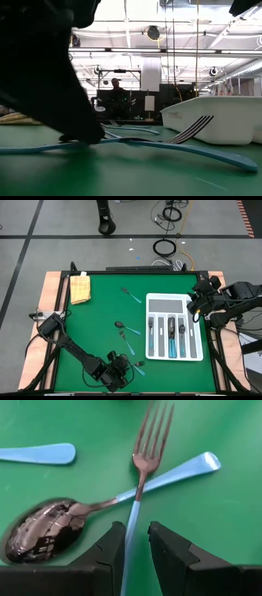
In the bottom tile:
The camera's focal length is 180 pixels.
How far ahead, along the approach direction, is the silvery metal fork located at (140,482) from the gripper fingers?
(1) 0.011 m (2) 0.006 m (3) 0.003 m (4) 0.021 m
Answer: (4) 0.021 m
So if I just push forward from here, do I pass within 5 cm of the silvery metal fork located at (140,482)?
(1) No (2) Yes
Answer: (2) Yes
